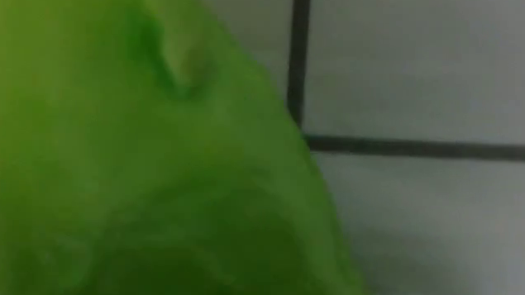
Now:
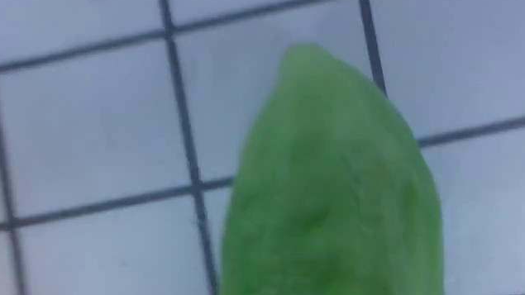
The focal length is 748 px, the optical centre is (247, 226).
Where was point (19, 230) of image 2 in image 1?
out of view
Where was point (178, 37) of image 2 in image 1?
out of view
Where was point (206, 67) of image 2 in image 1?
out of view
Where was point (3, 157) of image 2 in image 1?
out of view
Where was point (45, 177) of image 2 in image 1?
out of view
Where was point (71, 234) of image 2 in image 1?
out of view
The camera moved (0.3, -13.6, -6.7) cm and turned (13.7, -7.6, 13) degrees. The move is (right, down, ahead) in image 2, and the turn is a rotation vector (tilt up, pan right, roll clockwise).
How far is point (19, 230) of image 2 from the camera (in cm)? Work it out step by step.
In image 1: out of view, so can't triangulate
Estimated depth ~ 19.1 cm
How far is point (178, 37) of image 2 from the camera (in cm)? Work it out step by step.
In image 1: out of view, so can't triangulate
Estimated depth ~ 18.8 cm
